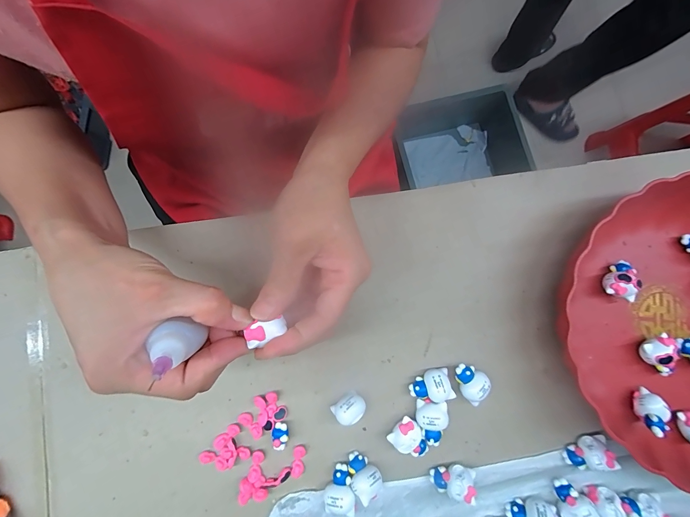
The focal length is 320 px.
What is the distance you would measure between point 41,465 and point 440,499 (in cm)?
33.1

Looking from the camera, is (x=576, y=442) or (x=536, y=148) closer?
(x=576, y=442)

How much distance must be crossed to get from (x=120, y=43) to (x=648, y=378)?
467 mm

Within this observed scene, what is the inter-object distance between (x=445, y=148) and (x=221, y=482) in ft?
3.541

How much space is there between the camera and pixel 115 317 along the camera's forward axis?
162 mm

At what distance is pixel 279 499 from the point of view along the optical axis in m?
0.263

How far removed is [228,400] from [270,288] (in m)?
0.140

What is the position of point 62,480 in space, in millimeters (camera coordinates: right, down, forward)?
(-233, 183, 261)

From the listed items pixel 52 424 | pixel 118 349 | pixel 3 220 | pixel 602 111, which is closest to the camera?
pixel 118 349

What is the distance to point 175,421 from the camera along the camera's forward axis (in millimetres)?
270

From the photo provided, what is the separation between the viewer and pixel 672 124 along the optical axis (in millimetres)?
976

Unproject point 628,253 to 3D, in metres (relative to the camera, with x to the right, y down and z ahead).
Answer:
(0.268, -0.004, 0.299)

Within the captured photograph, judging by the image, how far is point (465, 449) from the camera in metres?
0.276

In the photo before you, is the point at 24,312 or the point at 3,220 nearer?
the point at 24,312

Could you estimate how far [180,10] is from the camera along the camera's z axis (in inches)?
6.64

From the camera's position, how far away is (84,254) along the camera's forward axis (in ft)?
0.561

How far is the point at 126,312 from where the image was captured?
16.4cm

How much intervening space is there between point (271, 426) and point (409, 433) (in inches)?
4.53

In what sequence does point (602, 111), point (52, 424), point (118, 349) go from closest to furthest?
1. point (118, 349)
2. point (52, 424)
3. point (602, 111)

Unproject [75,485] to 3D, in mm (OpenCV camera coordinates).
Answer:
(-223, 187, 261)

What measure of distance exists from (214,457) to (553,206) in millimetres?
371

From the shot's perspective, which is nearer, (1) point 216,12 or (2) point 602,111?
(1) point 216,12

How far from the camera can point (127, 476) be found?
0.264 metres
